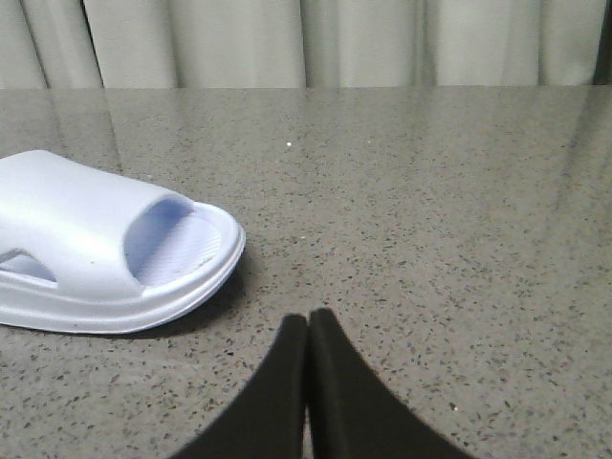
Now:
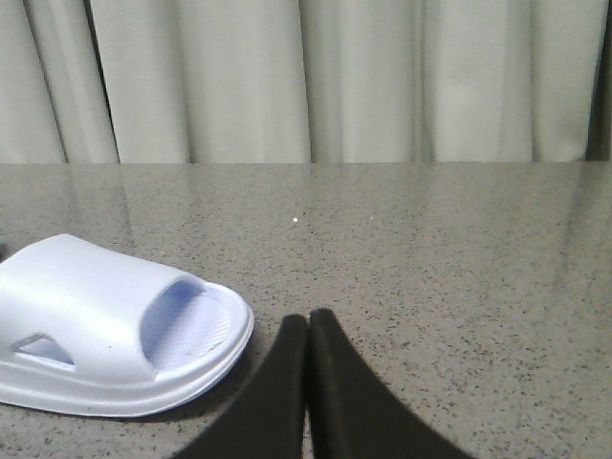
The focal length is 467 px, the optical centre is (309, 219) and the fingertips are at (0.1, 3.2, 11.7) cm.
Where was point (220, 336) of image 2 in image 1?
[210, 253]
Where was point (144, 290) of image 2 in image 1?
[127, 207]
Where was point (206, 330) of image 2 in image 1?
[195, 249]
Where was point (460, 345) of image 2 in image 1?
[458, 263]
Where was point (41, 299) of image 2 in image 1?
[16, 214]
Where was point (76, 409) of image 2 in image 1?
[62, 327]
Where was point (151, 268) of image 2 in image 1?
[134, 185]
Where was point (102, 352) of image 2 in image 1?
[85, 268]
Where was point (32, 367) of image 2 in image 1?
[12, 284]
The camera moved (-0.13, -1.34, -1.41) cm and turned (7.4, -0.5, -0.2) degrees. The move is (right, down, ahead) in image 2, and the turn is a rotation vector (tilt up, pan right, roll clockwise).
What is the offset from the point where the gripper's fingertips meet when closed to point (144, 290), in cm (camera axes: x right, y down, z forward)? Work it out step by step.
In image 1: (127, 207)
Lens distortion: small
With the camera's turn undone = (127, 207) rotated by (-7.4, 0.5, 0.2) degrees = (131, 267)
Shift in y = 267 − 290 = -23 px
Pixels from centre = 267 − 219 = 48 px
Depth = (focal length × move down − pixels from centre × move ahead) ÷ shift = (467 × (-1.34) − 48 × (-1.41)) ÷ (-23) = (-625.78 − (-67.68)) ÷ (-23) = -558.1 ÷ (-23) = 24.3 cm
Right of the camera = (x − centre x) × depth ÷ focal length = (144 − 309) × 24.3 ÷ 467 = -8.6 cm
Down from the camera = (y − centre y) × depth ÷ focal length = (290 − 219) × 24.3 ÷ 467 = 3.7 cm
Offset = (right, down, depth) − fingertips = (-8.6, 3.7, 24.3) − (0.1, 3.2, 11.7) = (-8.7, 0.5, 12.6) cm
Between the fingers? no
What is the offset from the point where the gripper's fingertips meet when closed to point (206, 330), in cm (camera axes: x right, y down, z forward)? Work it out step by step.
In image 1: (195, 249)
Lens distortion: small
With the camera's turn undone = (195, 249) rotated by (-7.4, 0.5, 0.2) degrees = (197, 310)
Shift in y = 310 − 330 = -20 px
Pixels from centre = 310 − 219 = 91 px
Depth = (focal length × move down − pixels from centre × move ahead) ÷ shift = (467 × (-1.34) − 91 × (-1.41)) ÷ (-20) = (-625.78 − (-128.31)) ÷ (-20) = -497.47 ÷ (-20) = 24.9 cm
Right of the camera = (x − centre x) × depth ÷ focal length = (206 − 309) × 24.9 ÷ 467 = -5.5 cm
Down from the camera = (y − centre y) × depth ÷ focal length = (330 − 219) × 24.9 ÷ 467 = 5.9 cm
Offset = (right, down, depth) − fingertips = (-5.5, 5.9, 24.9) − (0.1, 3.2, 11.7) = (-5.6, 2.7, 13.2) cm
Between the fingers? no
